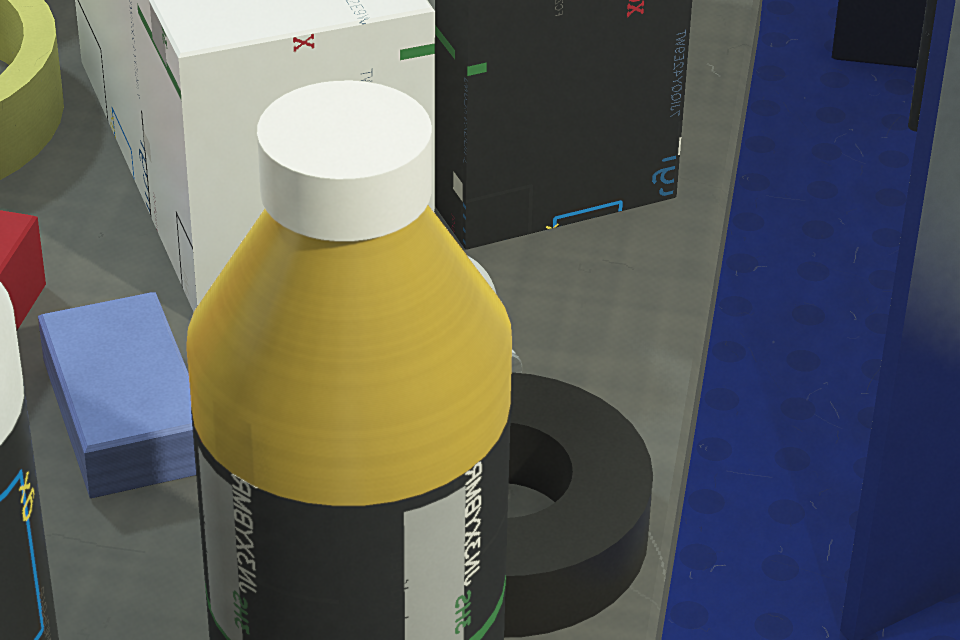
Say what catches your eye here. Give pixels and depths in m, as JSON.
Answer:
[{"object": "block", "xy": [121, 392], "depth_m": 0.564}]

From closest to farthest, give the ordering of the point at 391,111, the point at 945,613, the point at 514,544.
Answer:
the point at 391,111 → the point at 514,544 → the point at 945,613

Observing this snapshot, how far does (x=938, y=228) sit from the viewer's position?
1.433m

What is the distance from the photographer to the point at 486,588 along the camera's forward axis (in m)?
0.462

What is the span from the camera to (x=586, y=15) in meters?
0.605

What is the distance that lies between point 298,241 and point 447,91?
0.209 meters

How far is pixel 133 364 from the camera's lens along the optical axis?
0.572 meters

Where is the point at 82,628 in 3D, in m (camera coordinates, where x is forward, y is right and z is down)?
(0.527, -0.087, 0.068)

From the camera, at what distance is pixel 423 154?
410 mm

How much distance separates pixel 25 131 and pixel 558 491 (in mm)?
198

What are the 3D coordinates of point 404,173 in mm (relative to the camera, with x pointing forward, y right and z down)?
(407, -13, -25)

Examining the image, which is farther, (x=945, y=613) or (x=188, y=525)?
(x=945, y=613)

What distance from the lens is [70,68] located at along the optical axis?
70.2 cm

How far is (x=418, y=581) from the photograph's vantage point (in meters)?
0.444

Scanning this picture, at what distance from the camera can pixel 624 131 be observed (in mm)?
633

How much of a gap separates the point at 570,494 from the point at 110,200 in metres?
0.182

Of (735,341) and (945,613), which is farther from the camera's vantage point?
(735,341)

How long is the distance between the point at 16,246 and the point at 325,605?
18.9cm
